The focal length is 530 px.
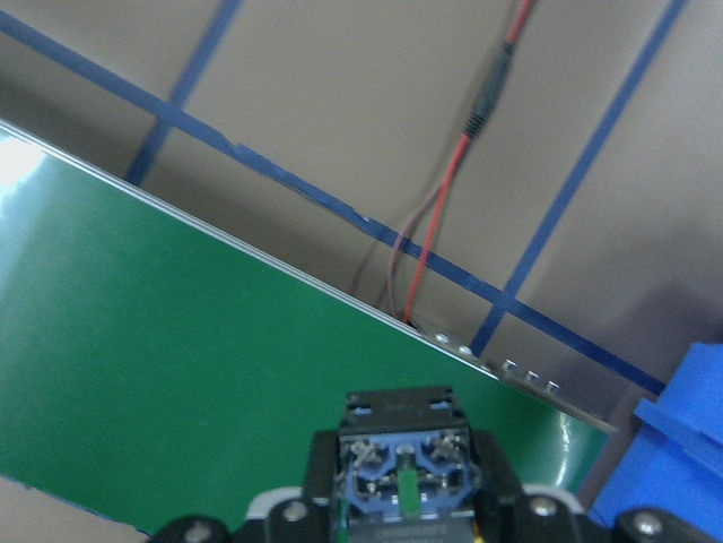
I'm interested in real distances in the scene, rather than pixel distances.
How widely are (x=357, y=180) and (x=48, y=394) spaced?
19.9cm

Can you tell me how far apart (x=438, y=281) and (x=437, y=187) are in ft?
0.195

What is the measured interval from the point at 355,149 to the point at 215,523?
246 mm

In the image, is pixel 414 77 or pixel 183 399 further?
pixel 414 77

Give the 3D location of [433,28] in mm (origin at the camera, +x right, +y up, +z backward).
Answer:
(41, 144, -313)

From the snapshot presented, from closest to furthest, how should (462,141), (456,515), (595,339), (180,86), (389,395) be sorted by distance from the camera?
(456,515) → (389,395) → (180,86) → (462,141) → (595,339)

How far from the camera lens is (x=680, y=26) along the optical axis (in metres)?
0.331

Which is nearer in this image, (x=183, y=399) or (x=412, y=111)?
(x=183, y=399)

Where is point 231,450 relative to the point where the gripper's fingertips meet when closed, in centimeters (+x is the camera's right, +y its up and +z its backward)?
(-7.9, -3.3, -10.5)

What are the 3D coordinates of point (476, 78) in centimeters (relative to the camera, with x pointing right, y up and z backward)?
(6.8, 11.7, -32.0)

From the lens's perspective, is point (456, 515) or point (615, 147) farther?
point (615, 147)

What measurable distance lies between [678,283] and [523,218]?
0.397ft

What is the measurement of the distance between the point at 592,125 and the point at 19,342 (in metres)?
0.343

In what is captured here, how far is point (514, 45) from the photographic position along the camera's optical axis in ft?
1.047

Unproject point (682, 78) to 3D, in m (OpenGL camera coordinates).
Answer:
(0.205, 0.124, -0.336)

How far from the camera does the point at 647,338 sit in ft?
1.184

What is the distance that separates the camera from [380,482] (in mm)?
140

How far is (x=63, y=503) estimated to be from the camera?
33.1 cm

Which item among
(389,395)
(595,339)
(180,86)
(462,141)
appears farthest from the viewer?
(595,339)

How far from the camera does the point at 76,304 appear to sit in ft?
0.807

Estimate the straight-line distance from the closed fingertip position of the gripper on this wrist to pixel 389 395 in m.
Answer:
0.020

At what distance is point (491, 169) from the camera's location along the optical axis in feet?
1.082

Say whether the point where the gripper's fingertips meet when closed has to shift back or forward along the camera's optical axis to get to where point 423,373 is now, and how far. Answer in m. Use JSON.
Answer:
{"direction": "forward", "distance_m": 0.111}

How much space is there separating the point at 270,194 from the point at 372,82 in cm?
9.0

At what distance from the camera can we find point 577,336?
35.4 centimetres

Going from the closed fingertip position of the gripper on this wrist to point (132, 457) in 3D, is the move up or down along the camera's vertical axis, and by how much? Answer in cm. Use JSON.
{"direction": "down", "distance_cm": 3.4}

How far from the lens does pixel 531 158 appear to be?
332 millimetres
